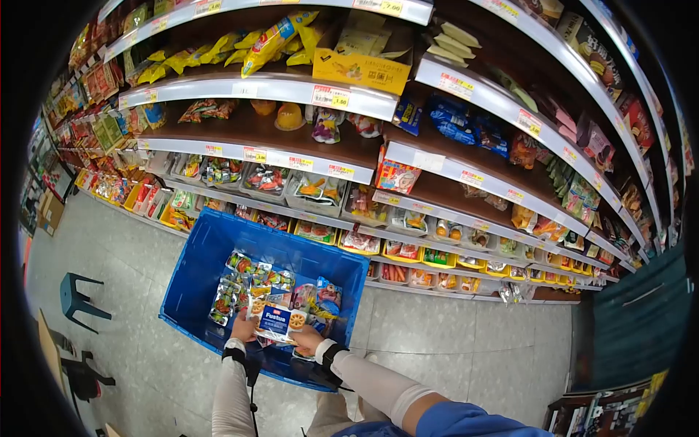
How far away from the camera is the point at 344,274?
0.773 metres

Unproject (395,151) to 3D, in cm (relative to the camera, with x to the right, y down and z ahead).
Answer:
(7.8, -16.2, 46.4)

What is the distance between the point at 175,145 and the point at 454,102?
88.2 cm

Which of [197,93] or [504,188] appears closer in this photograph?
[197,93]

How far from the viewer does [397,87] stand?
1.190 feet

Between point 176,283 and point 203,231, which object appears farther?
point 203,231

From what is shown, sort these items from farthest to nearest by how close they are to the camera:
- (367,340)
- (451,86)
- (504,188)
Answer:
(367,340)
(504,188)
(451,86)

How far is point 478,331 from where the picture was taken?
4.320 ft

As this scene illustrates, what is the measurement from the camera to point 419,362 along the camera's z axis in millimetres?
1179

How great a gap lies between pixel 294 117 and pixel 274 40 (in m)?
0.264

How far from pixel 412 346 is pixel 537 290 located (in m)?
1.171

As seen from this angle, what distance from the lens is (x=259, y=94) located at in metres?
0.358

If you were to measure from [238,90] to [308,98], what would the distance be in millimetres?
158

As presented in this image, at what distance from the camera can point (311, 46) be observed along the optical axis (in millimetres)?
324

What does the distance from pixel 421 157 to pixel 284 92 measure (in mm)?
322

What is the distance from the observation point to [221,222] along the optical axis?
0.740 meters

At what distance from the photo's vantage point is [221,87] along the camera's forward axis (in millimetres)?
346

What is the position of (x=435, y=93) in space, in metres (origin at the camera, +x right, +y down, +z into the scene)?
(0.229, -0.401, 0.563)

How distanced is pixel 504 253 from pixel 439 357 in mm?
862

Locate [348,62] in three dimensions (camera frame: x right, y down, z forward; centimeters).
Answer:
(-2.0, -30.1, 32.9)

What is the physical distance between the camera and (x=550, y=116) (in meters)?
0.355

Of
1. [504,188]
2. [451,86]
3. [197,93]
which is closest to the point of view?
[451,86]

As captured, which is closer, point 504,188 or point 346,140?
point 504,188
